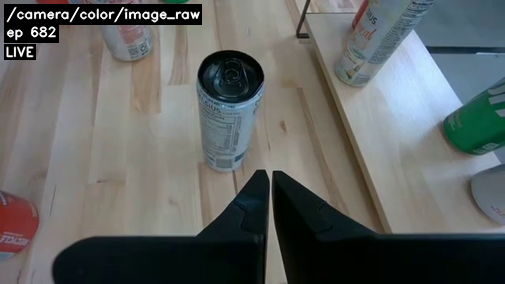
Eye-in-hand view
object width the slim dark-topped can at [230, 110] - 5.1 cm
